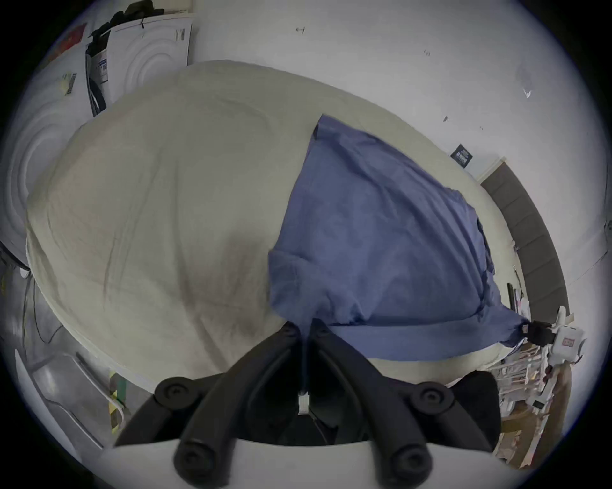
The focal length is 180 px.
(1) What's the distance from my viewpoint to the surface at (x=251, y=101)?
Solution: 31.9 centimetres
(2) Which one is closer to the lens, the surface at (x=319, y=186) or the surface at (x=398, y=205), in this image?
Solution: the surface at (x=319, y=186)
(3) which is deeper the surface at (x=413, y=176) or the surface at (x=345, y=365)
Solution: the surface at (x=413, y=176)
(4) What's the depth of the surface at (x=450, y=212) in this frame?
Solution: 34.3 centimetres
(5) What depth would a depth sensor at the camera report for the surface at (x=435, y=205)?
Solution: 31.6 centimetres
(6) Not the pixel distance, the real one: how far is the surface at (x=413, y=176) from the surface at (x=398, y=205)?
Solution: 13.9 centimetres
